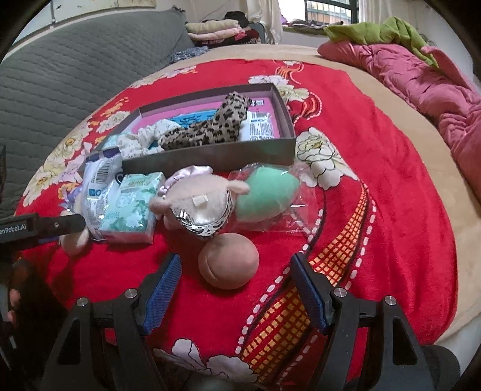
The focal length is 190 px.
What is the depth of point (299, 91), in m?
0.32
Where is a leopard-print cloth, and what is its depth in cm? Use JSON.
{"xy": [210, 126], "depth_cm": 16.2}
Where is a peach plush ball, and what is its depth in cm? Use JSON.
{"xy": [229, 260], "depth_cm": 10.3}
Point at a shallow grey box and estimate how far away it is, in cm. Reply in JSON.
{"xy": [216, 156], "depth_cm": 17.2}
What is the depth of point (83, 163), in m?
0.21
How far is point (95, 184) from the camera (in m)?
0.15
